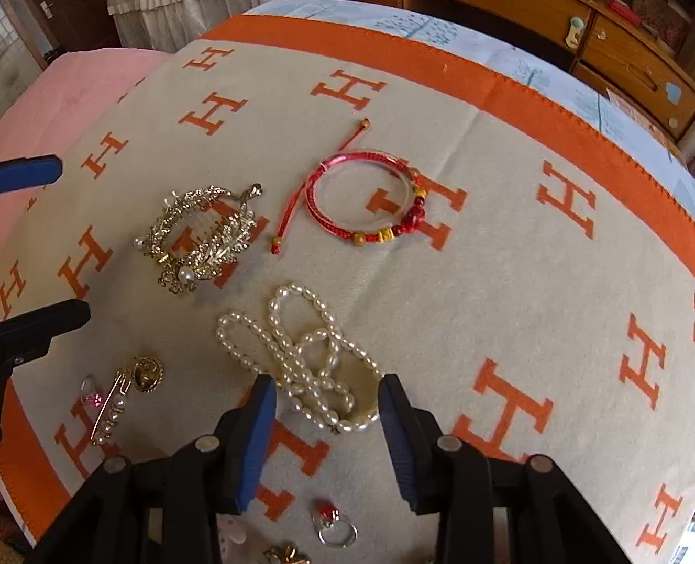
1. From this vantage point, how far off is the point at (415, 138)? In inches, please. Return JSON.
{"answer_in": 7.3}
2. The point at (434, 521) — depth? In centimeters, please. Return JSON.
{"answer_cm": 10.7}
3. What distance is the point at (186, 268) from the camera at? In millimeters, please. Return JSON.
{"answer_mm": 137}
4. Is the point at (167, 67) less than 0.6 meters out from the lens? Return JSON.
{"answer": true}
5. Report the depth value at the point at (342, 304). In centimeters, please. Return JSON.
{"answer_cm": 14.6}
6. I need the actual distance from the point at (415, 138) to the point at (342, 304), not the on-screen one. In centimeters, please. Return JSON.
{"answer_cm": 11.8}
